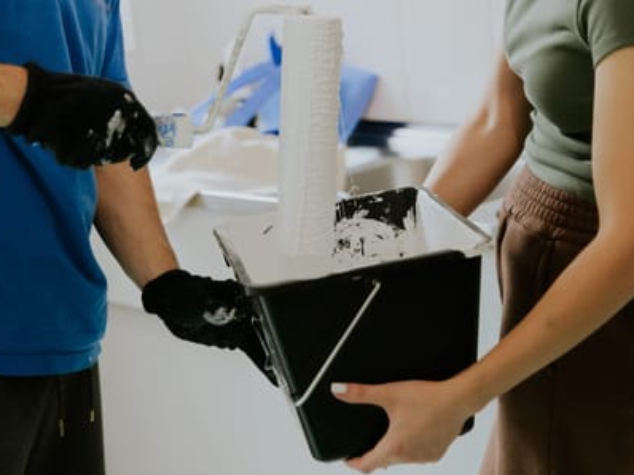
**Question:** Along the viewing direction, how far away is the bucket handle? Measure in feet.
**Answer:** Around 4.9 feet.

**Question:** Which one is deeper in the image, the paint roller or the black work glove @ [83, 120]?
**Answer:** The paint roller is more distant.

